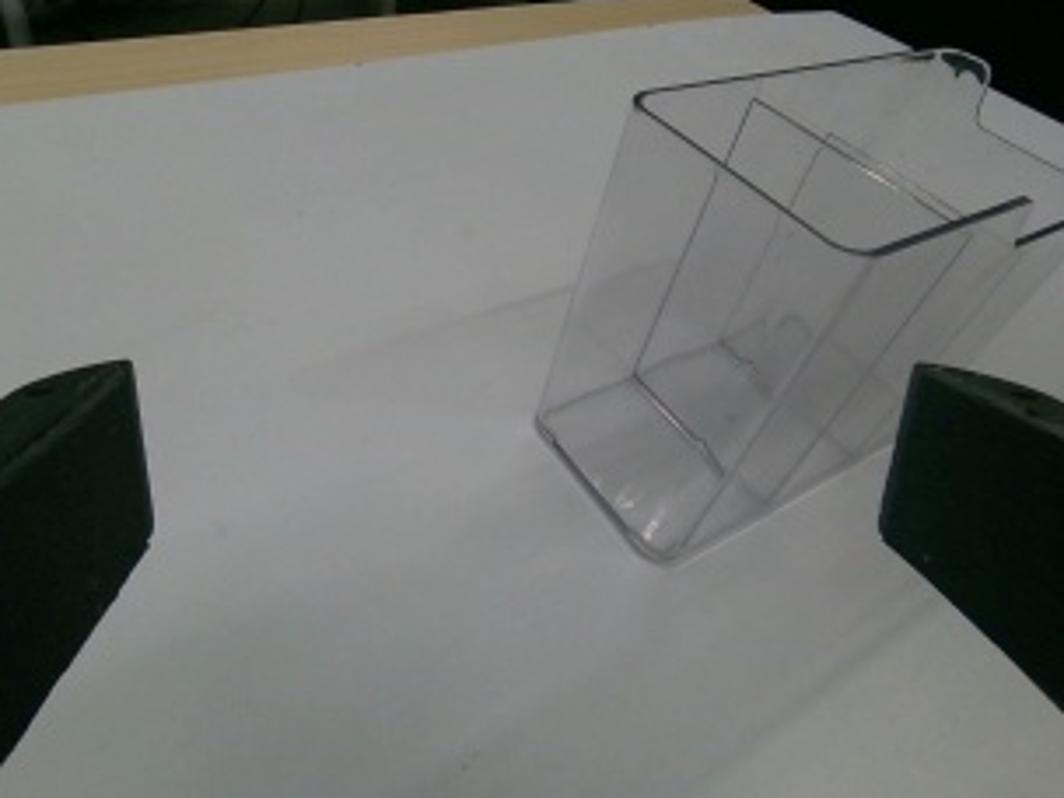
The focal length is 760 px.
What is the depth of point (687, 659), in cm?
18.3
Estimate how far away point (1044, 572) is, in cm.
7.4
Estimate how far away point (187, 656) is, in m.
0.166
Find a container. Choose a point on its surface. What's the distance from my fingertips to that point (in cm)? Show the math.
Where the fingertips would meet: at (533, 395), depth: about 11.2 cm
Container: at (789, 362), depth: about 14.8 cm
Ahead = object depth - fingertip depth = 14.8 - 11.2 = 3.6 cm
Right of the fingertips: about 5.3 cm
Down from the fingertips: about -0.6 cm
Distance = sqrt(ahead^2 + right^2 + down^2) = sqrt(3.6^2 + 5.3^2 + (-0.6)^2) = 6.4 cm
